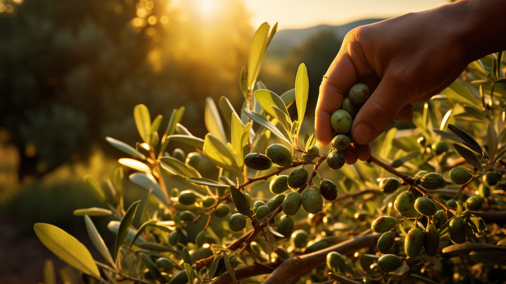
- i need the depth for the unripe olive @ (431, 239)
(Unit: centimeters) Format: JSON
- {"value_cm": 29.2}
- Find the distance between the olive leaf @ (301, 92) and the camera. (Unit: centimeters) Format: JSON
- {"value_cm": 31.5}
- Does the point at (56, 240) fall at a range of less than 17 cm from the camera? Format: JSON
- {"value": false}
- Where along the depth axis is the point at (371, 103), counting from the camera, in centimeters? Format: JSON
- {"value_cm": 33.9}
- Checking: how far is the point at (368, 105) from my camera right now, in centimeters? Format: JSON
- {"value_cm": 33.8}
